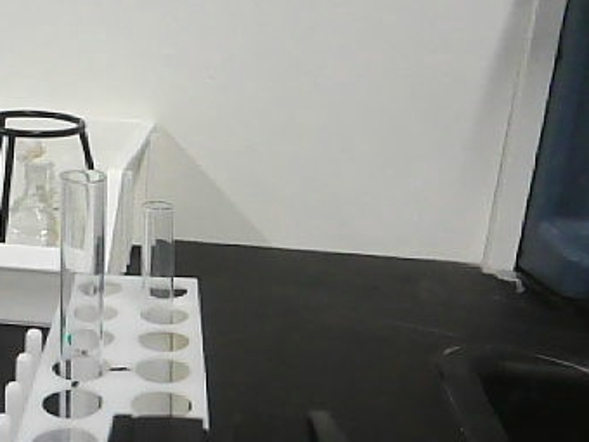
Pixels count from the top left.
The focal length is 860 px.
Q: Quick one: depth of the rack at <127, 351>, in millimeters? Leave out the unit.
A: 364
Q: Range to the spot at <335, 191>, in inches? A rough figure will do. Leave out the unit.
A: 31
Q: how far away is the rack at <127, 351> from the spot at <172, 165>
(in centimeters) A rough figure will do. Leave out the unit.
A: 44
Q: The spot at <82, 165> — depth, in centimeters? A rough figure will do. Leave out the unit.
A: 68
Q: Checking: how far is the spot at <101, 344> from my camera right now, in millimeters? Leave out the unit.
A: 364
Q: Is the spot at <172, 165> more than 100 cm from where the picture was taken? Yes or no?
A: No
